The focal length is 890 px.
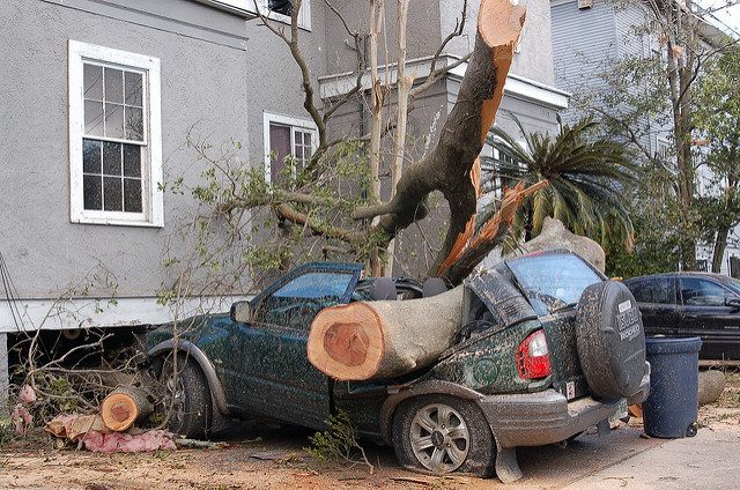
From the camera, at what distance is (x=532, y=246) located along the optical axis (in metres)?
11.2

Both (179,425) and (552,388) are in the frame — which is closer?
(552,388)

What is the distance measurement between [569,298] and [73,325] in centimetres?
543

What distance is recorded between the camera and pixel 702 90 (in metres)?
17.4

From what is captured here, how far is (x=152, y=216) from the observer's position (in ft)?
34.6

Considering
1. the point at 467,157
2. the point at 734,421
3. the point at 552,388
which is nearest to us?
the point at 552,388

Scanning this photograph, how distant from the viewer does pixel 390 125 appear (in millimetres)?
13539

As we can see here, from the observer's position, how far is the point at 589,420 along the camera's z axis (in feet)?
22.0

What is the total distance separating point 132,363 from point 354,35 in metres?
6.36

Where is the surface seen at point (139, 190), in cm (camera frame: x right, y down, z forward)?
(-275, -65, 1055)

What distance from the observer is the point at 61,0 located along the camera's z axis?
393 inches

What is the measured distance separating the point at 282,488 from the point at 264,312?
197cm

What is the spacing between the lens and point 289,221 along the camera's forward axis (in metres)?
11.5

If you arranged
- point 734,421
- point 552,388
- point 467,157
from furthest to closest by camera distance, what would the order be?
point 734,421 > point 467,157 > point 552,388

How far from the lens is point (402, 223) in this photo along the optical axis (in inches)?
401

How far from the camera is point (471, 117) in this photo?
730cm

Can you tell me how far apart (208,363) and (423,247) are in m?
6.05

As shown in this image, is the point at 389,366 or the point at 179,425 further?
the point at 179,425

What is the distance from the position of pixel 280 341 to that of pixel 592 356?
8.97 ft

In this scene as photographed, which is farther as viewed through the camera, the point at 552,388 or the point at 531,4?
the point at 531,4

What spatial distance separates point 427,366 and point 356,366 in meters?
0.61

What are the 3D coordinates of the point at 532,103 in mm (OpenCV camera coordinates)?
(3117, -2718, 17000)

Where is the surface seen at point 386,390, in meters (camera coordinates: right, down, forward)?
(0.13, 1.16, 7.07)
